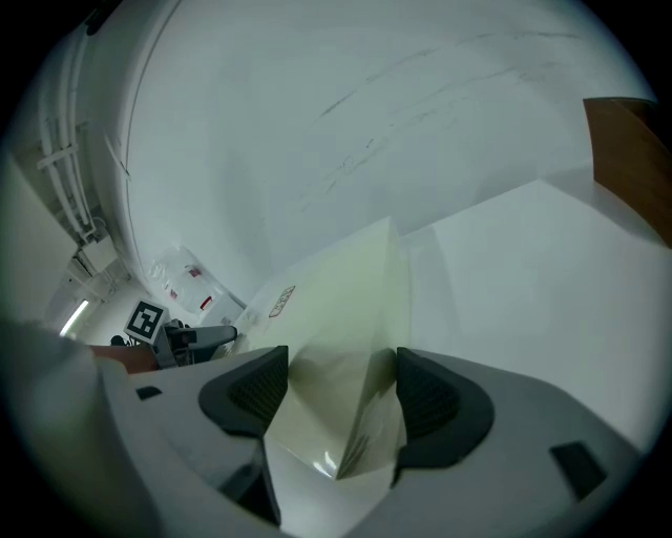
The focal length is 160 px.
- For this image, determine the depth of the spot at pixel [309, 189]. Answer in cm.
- 43.5 cm or so.
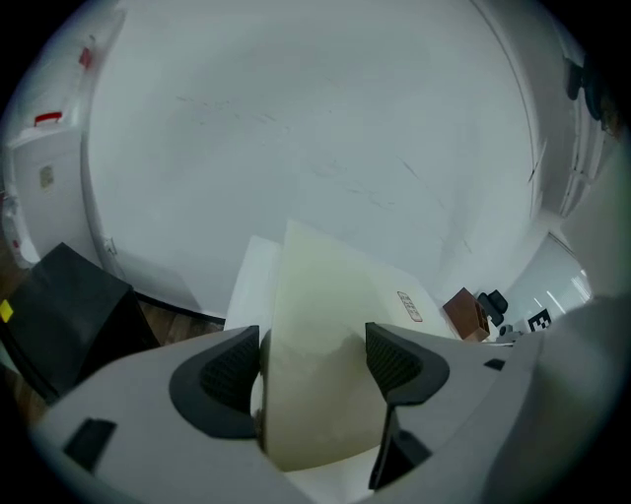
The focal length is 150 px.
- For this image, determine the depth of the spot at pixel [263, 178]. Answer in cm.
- 36.6 cm or so.
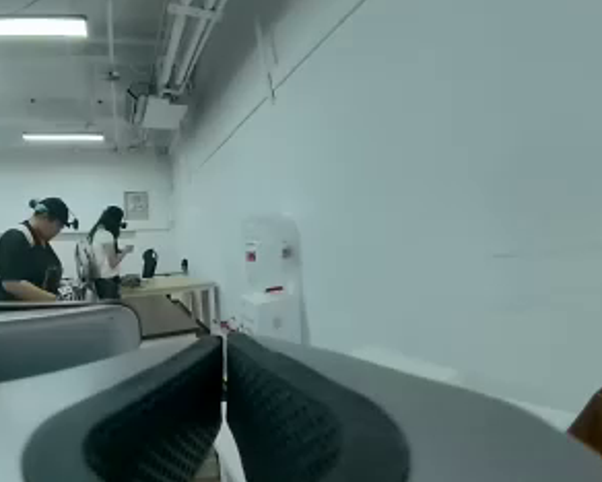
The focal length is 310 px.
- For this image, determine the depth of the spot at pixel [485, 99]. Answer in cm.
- 82.3 cm or so.
